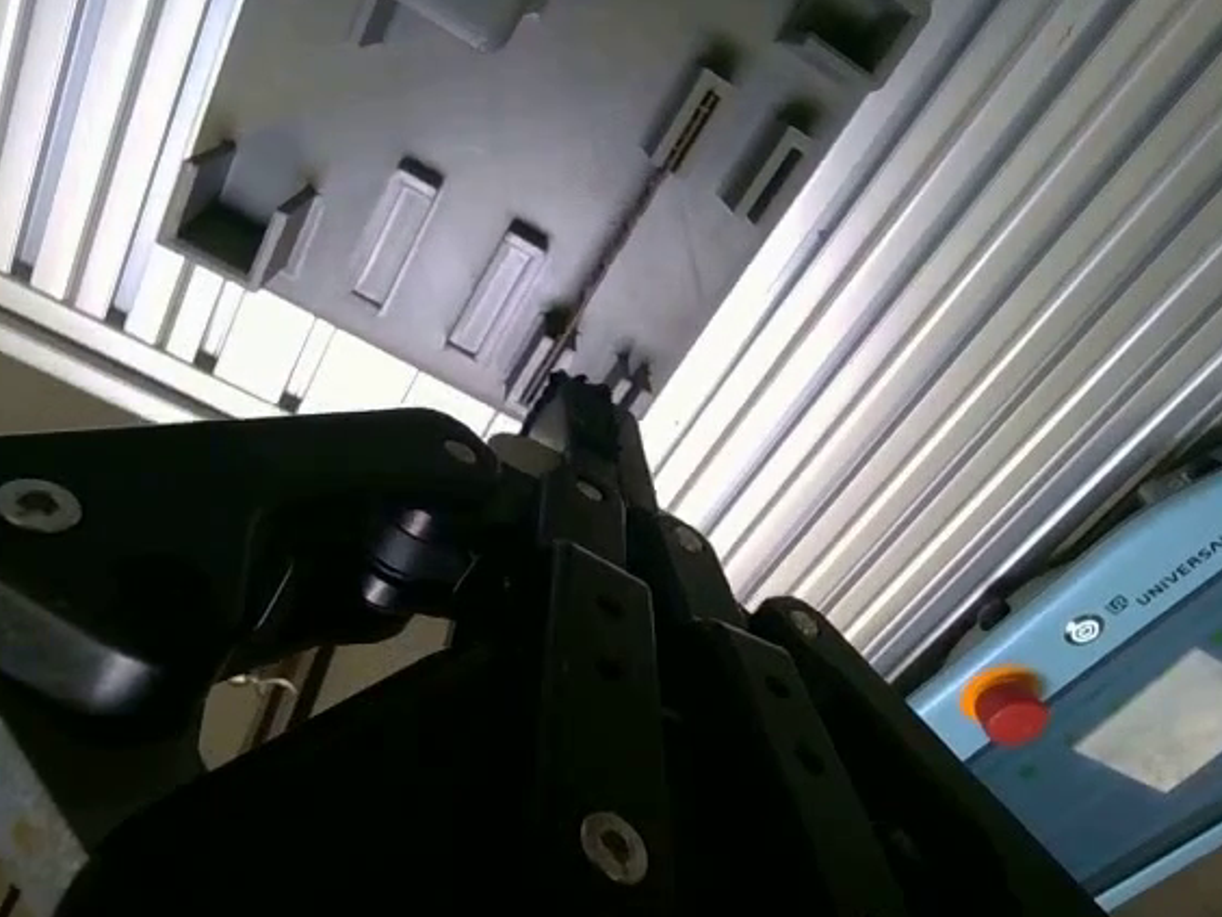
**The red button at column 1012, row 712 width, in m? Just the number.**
0.027

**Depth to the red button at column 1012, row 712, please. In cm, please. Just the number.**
38.5

